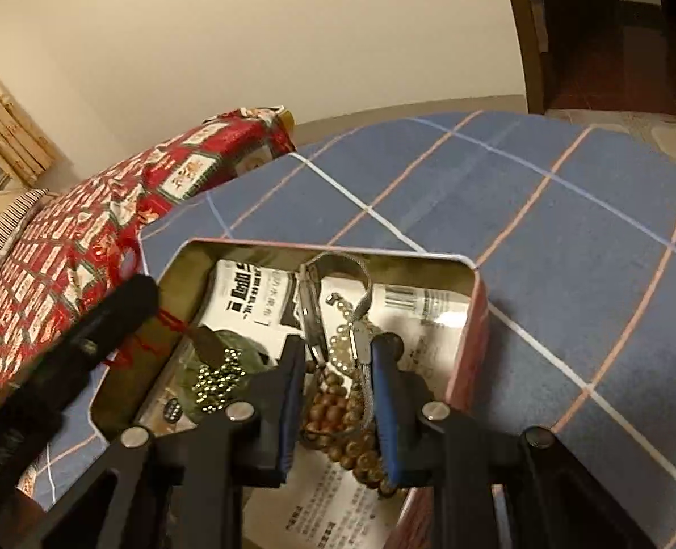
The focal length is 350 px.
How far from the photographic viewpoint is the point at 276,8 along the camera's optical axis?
100.4 centimetres

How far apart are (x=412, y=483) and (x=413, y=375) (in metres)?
0.04

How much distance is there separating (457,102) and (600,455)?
1.36 metres

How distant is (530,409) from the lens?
125 mm

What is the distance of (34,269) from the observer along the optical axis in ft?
2.07

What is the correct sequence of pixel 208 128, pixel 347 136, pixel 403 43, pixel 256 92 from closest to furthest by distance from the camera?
pixel 347 136 < pixel 208 128 < pixel 403 43 < pixel 256 92

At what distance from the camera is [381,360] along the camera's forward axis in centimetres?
10.6

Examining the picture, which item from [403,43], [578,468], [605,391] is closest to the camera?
[578,468]

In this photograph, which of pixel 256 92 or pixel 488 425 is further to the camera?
pixel 256 92

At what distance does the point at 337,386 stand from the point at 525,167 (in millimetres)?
173

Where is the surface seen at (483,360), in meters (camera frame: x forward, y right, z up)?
(0.146, 0.066, -0.040)

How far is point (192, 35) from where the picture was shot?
114.8 cm

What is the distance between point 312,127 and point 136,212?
1222 mm

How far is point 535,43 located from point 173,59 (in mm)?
1533

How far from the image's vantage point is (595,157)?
0.552 feet

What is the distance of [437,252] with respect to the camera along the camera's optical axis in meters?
0.19

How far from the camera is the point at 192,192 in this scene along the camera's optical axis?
0.40 metres

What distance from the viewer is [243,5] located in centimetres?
100.8

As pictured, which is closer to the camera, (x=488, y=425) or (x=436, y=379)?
(x=488, y=425)

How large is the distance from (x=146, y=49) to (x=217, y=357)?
175.9 centimetres

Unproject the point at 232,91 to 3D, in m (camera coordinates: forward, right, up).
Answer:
(1.387, -0.481, 0.836)

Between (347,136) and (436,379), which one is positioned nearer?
(436,379)

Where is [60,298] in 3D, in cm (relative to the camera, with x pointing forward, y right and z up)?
(37.6, -39.1, -3.9)
